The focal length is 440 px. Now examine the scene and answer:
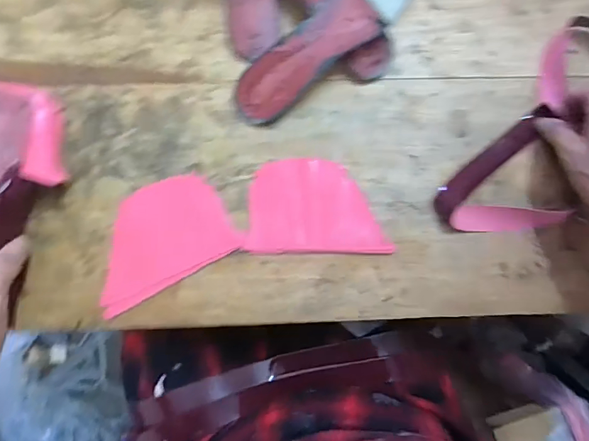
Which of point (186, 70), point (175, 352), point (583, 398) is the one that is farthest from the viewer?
point (583, 398)

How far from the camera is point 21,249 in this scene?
1.289 ft

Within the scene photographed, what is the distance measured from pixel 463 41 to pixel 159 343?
46.3cm

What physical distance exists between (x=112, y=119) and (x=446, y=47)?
13.82 inches

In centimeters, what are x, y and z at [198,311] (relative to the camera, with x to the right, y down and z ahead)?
(-8.8, 8.4, 40.8)

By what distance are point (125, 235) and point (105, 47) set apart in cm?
19.7

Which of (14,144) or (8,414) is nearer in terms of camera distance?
(14,144)

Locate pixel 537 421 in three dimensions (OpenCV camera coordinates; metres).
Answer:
(0.326, 0.269, 0.578)

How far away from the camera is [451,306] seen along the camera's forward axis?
40.2 cm

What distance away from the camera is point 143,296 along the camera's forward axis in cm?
41.1

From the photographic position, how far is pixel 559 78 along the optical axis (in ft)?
1.362

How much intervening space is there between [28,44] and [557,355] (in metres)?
0.791

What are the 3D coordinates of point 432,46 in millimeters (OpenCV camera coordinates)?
(144, -182, 446)

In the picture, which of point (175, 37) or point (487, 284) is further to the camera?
point (175, 37)

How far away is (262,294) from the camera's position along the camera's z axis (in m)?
0.412

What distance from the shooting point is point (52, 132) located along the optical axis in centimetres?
41.2

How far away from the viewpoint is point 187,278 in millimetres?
412

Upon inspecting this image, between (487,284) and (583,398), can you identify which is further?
(583,398)

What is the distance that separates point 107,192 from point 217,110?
13.2cm

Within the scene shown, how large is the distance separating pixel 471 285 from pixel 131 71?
39.7 centimetres

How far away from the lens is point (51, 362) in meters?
1.045

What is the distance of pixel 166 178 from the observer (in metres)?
0.430

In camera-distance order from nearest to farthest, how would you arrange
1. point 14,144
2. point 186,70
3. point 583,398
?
point 14,144 < point 186,70 < point 583,398
